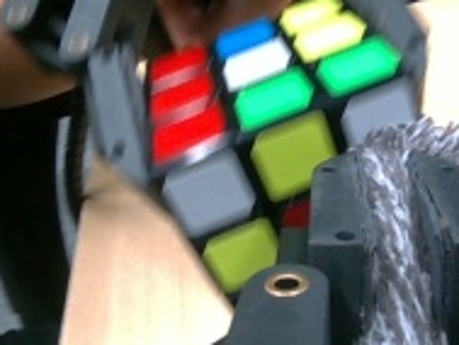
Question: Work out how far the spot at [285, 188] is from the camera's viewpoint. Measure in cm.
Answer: About 11.2 cm.

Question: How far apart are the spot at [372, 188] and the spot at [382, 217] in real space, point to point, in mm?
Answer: About 7 mm.

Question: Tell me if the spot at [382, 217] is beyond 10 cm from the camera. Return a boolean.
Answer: False

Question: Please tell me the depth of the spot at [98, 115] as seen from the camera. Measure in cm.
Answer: About 12.5 cm.

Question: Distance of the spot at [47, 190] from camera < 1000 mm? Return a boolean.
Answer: True

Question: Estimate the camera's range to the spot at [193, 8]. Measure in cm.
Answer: About 19.7 cm.

